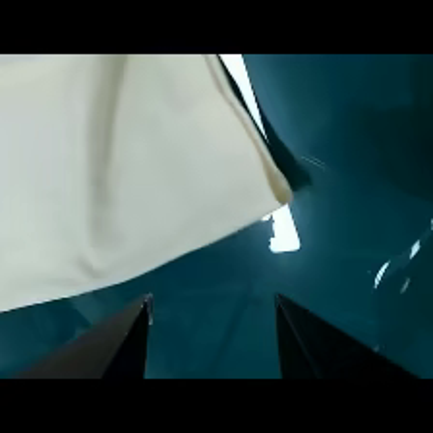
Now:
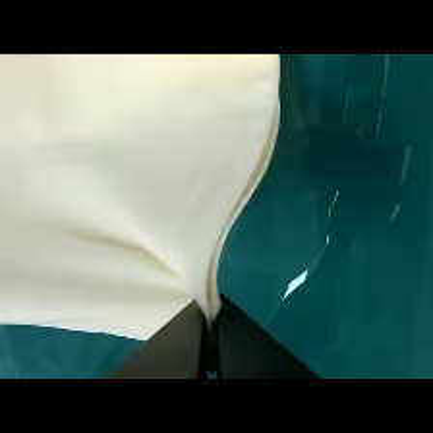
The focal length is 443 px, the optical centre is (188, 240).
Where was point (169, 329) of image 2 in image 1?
on the gripper
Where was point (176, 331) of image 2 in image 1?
on the gripper
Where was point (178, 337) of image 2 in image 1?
on the gripper
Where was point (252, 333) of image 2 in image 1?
on the gripper
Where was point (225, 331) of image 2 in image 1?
on the gripper
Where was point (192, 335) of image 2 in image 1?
on the gripper
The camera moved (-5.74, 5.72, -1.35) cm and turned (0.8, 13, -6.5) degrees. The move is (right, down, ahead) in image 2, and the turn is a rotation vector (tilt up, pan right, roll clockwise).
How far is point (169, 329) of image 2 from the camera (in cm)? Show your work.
In image 1: it moves with the camera, so can't triangulate
Depth ~ 13.4 cm
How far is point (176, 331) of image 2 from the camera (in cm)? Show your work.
In image 1: it moves with the camera, so can't triangulate
Depth ~ 13.2 cm
